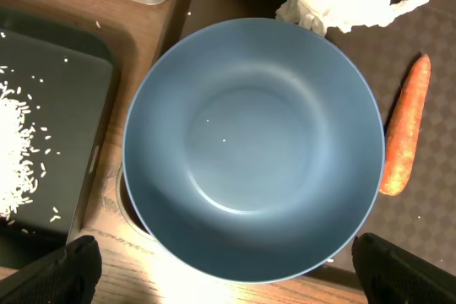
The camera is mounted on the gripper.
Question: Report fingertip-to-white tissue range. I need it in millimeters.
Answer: around 221 mm

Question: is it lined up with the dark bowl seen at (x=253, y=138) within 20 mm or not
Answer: no

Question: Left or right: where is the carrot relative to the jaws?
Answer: right

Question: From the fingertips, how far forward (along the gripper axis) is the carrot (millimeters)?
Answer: around 159 mm

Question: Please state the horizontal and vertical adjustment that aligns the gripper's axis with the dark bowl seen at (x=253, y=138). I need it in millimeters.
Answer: right 27 mm, down 27 mm

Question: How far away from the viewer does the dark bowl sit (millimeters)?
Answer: around 252 mm

